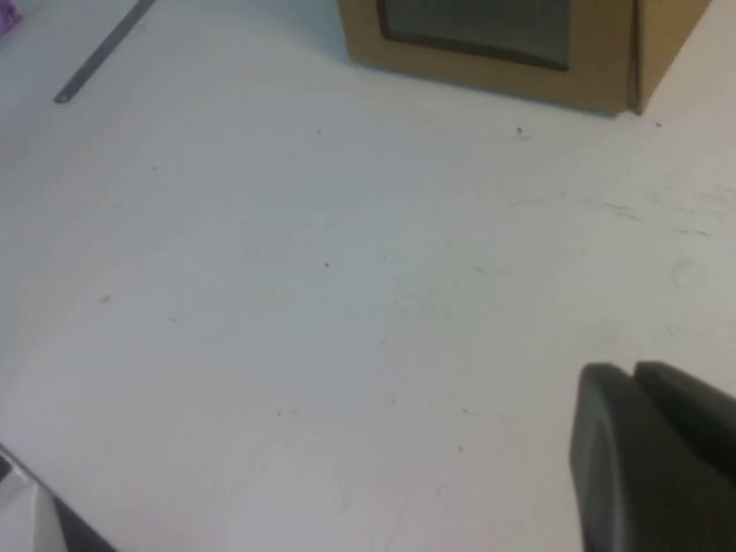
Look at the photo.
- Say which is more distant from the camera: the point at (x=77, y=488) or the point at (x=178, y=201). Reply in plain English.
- My answer is the point at (x=178, y=201).
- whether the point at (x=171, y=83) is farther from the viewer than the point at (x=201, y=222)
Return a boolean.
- true
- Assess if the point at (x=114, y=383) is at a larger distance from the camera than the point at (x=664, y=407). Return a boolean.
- true
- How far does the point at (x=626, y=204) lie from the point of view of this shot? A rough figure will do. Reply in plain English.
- 20 inches, roughly.
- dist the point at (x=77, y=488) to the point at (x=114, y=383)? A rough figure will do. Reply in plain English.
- Just about 3 inches.
